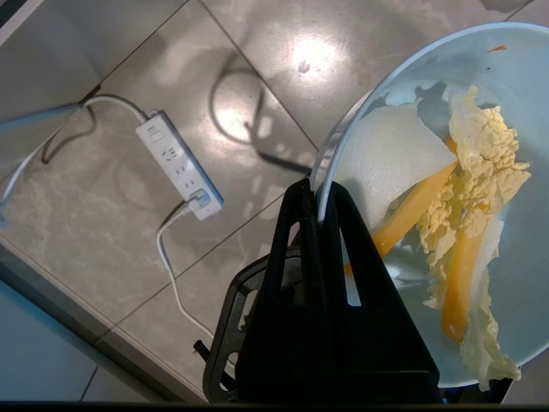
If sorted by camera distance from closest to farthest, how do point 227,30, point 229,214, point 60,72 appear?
point 60,72, point 227,30, point 229,214

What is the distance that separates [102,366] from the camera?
80.2cm

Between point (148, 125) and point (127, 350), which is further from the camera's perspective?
point (127, 350)

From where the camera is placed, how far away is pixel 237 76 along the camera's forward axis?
691 mm

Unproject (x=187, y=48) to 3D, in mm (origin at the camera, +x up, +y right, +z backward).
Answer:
(280, -153, -669)

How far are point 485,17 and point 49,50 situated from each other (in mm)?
723

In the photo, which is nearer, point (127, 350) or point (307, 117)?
point (307, 117)

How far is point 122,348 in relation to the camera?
905mm

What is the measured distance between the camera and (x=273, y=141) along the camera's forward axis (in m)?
0.738

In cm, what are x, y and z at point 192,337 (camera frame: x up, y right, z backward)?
(-31.7, -19.7, -90.4)

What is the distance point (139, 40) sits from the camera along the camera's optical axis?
22.88 inches

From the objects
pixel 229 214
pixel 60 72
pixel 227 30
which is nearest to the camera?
pixel 60 72

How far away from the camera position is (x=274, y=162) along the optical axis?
755 millimetres

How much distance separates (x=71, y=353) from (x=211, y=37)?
26.70 inches

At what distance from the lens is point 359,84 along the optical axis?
71.0 centimetres

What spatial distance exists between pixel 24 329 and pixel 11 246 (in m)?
0.183

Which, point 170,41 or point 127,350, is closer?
point 170,41

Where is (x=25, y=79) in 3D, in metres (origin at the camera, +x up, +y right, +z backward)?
(0.118, -0.231, -0.353)

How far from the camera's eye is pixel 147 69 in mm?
678

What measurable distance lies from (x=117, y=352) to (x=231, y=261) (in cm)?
37.4

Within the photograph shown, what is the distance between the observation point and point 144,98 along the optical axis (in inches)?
27.42

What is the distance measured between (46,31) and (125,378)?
786 mm

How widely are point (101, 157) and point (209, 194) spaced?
21.8cm
